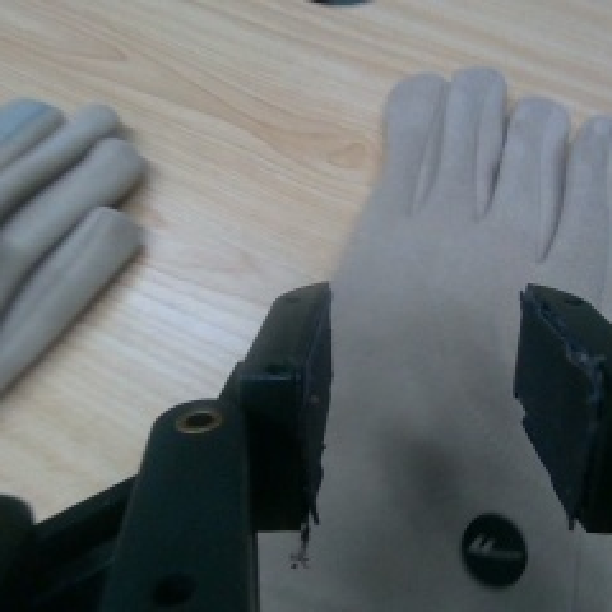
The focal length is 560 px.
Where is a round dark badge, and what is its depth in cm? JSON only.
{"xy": [493, 544], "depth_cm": 12.0}
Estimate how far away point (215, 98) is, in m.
0.216
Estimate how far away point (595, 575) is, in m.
0.122
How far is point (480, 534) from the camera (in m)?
0.121
